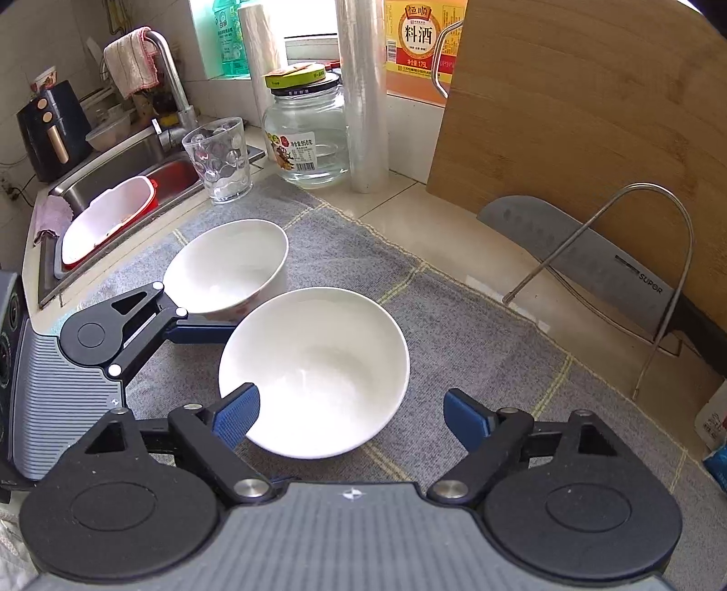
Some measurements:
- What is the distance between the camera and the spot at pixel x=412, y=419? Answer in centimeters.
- 22 centimeters
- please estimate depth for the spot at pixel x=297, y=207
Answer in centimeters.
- 38 centimeters
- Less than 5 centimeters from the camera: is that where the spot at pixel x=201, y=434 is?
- nope
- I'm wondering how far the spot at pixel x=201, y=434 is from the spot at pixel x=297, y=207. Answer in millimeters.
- 340 millimeters
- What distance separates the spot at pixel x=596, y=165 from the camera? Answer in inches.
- 7 inches
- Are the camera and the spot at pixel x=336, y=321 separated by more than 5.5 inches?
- yep
